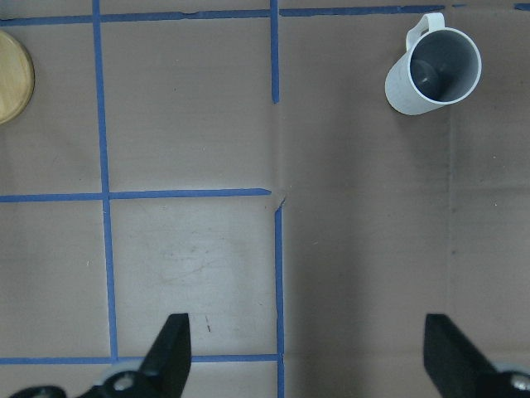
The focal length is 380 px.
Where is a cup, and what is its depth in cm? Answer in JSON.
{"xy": [436, 74], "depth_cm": 50.8}
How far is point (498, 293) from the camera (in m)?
0.54
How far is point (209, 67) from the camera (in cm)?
52.2
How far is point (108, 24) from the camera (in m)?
0.52
